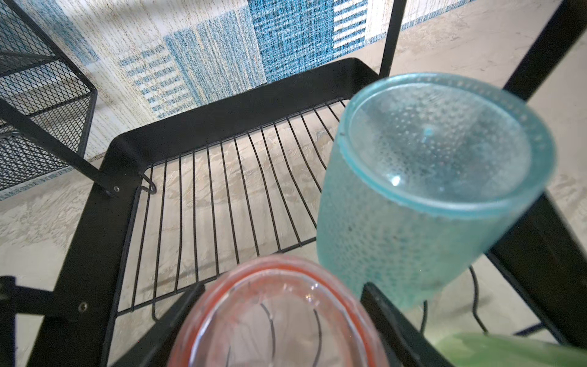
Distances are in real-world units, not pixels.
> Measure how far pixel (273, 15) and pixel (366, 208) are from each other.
Roughly 0.353 m.
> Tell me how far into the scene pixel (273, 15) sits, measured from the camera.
Roughly 0.317 m.
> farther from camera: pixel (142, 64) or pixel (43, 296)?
Pixel (142, 64).
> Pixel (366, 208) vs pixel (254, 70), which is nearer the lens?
Pixel (366, 208).
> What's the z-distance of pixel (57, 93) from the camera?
Roughly 0.249 m.
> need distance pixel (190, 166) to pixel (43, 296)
Roughly 0.163 m.
